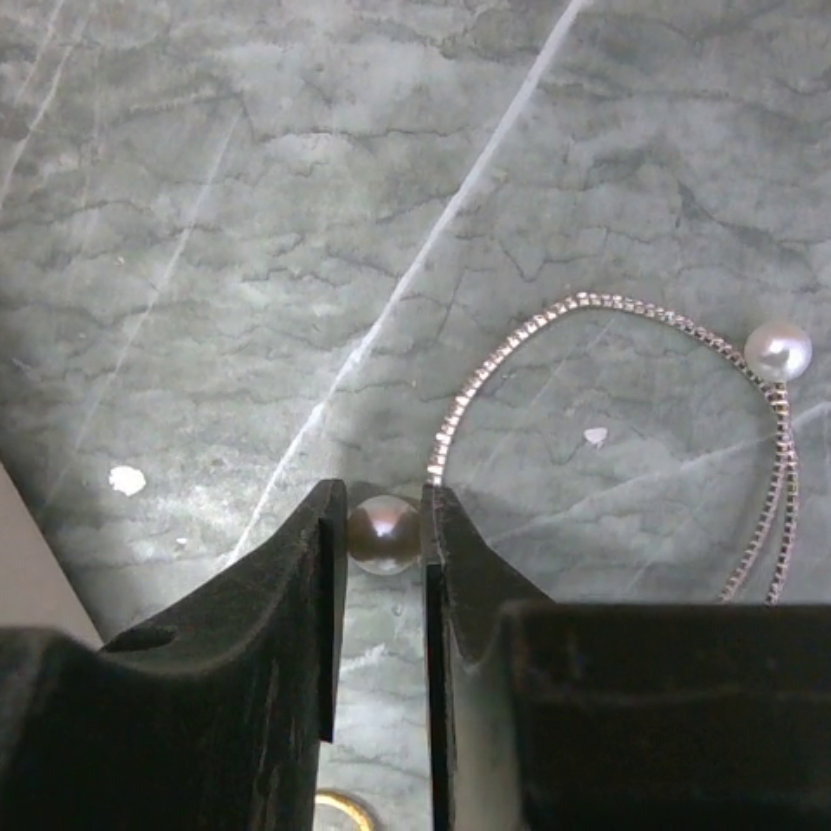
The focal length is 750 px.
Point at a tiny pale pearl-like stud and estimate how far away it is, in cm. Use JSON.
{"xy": [778, 345], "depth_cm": 14.3}
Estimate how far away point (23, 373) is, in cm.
15.2
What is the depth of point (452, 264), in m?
0.14
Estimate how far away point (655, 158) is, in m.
0.14
